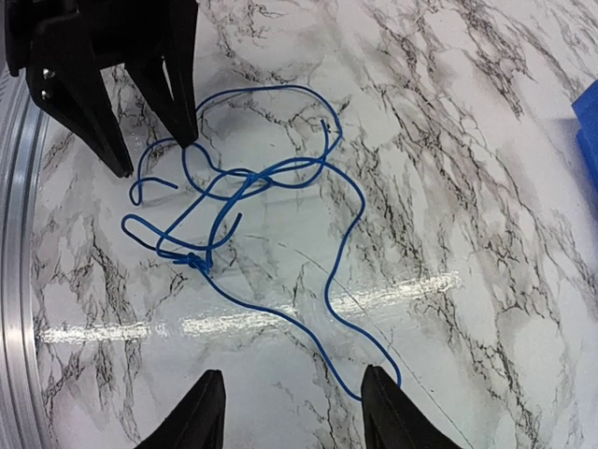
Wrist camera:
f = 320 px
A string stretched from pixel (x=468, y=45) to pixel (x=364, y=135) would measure 5 in.
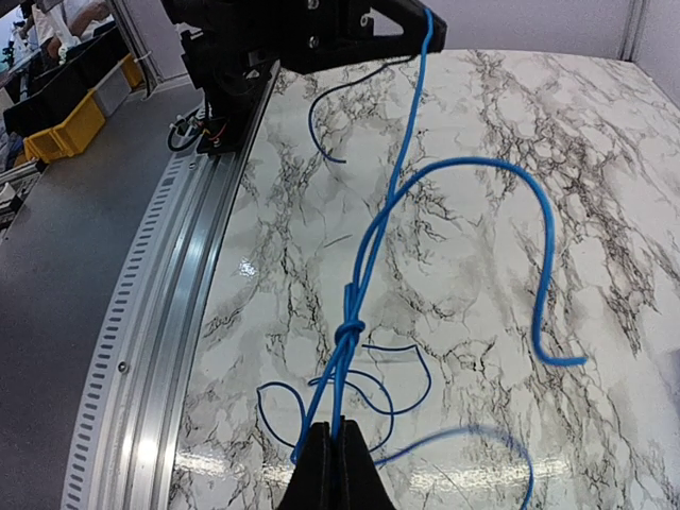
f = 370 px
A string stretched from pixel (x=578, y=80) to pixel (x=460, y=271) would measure 18 in.
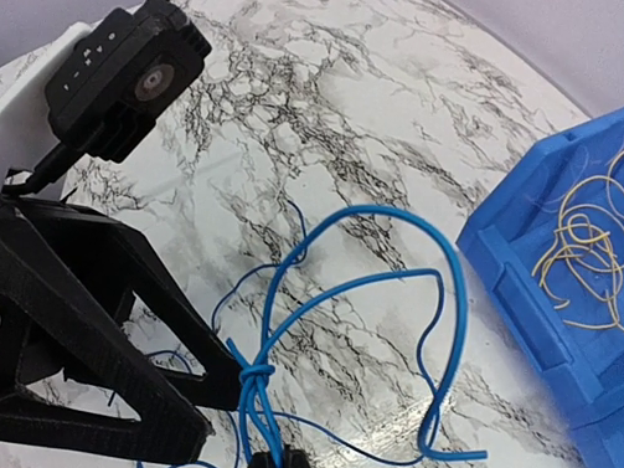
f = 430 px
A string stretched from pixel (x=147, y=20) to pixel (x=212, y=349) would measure 4 in.
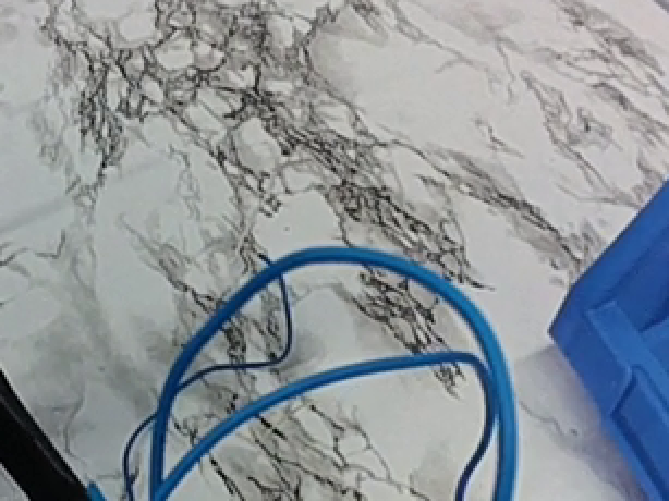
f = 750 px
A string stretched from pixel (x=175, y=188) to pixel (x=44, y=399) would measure 5 in.
